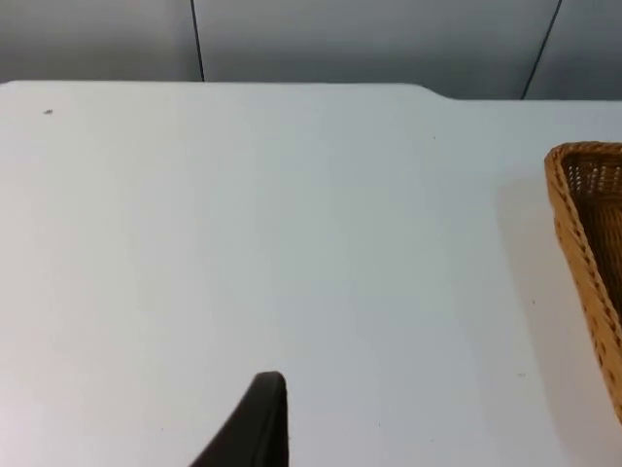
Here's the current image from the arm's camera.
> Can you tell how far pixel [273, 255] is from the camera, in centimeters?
54.2 cm
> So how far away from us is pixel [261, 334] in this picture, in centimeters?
49.1 cm
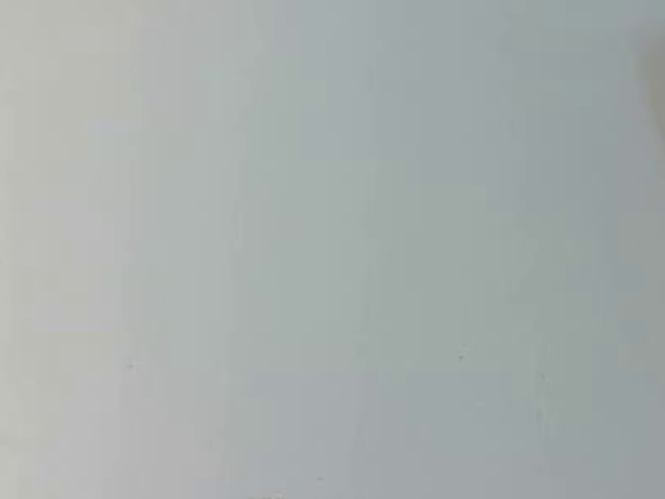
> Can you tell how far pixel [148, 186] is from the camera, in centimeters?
57.7 cm
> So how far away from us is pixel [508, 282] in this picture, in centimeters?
52.3 cm
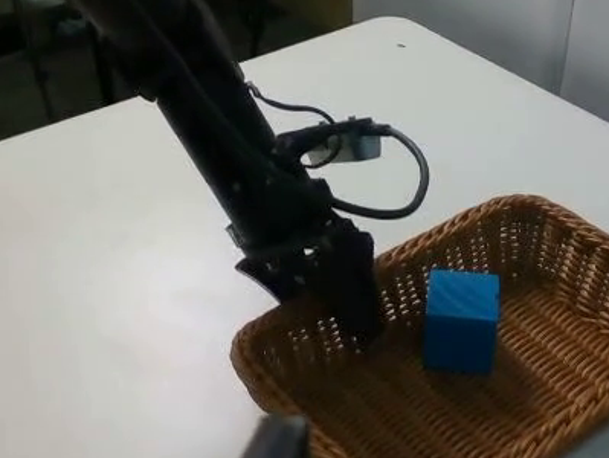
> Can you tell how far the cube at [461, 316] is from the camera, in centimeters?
62.6 cm
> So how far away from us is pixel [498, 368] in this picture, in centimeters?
66.3 cm
